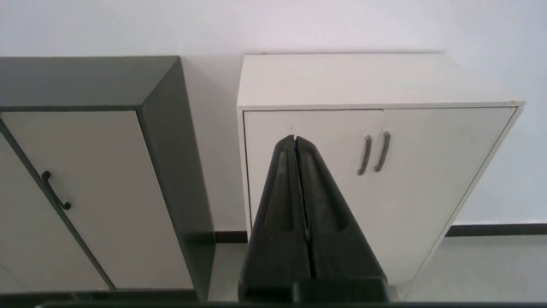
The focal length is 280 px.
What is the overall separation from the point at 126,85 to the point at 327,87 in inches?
15.33

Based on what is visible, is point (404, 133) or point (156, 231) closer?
point (404, 133)

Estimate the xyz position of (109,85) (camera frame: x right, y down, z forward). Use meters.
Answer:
(-0.309, -0.143, 0.562)

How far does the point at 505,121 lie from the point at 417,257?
0.424m

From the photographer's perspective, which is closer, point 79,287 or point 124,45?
point 124,45

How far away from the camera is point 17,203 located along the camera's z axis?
2.098 ft

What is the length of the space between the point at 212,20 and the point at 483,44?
679 mm

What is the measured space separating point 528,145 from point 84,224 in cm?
132.2

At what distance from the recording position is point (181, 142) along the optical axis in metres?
0.715

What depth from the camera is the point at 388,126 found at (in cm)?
51.9

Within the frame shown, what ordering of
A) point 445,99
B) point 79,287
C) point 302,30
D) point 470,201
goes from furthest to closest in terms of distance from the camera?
point 470,201
point 79,287
point 302,30
point 445,99

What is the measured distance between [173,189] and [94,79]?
278 mm

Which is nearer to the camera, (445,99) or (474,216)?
(445,99)

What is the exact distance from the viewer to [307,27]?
0.681 metres

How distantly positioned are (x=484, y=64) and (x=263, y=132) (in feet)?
2.159

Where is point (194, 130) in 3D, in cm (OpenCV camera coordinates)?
(-21.6, -8.1, 84.2)

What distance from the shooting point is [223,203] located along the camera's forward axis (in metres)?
1.042

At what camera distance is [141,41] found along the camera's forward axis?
2.268ft

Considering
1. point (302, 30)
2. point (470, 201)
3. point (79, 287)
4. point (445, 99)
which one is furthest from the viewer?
point (470, 201)

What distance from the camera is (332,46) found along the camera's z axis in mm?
708

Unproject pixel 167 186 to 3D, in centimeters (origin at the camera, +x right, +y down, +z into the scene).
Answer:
(-21.7, 6.0, 62.3)

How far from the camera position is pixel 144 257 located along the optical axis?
0.766 m

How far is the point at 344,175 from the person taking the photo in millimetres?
586
